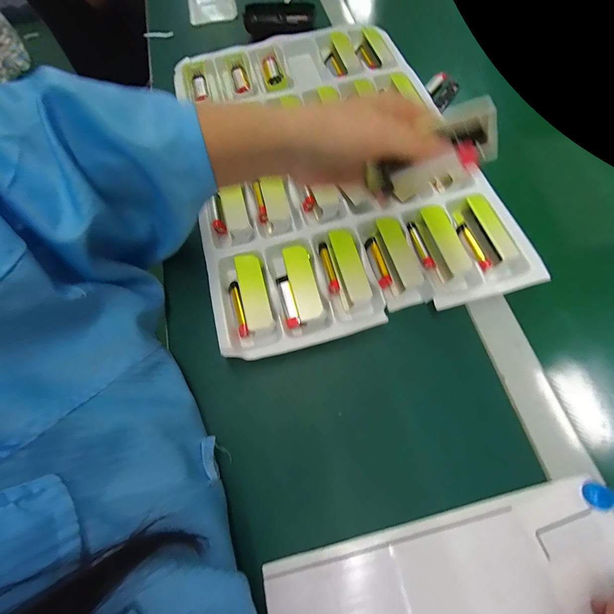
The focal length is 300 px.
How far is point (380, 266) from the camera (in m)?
0.296
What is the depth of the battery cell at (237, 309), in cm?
29.2
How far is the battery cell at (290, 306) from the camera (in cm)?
29.1
